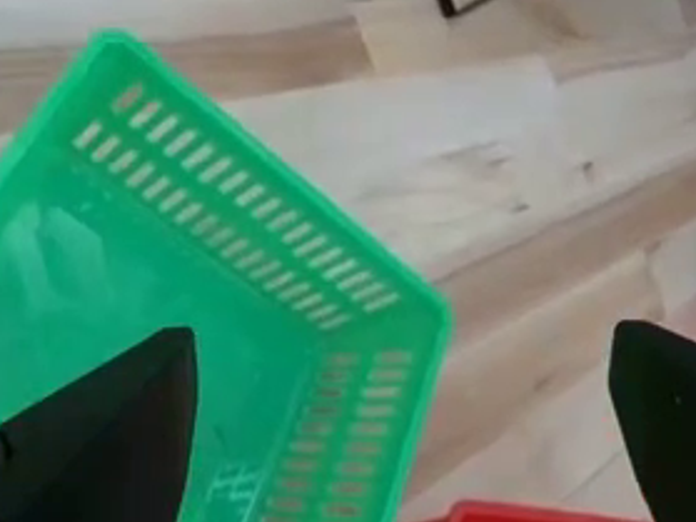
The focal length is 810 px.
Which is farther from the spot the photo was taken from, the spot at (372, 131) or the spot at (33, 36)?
spot at (372, 131)
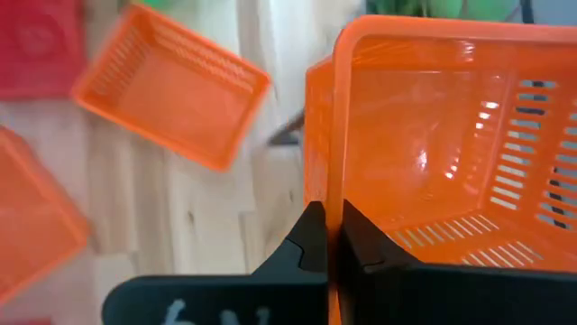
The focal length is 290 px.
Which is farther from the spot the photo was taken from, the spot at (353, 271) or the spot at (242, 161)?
spot at (242, 161)
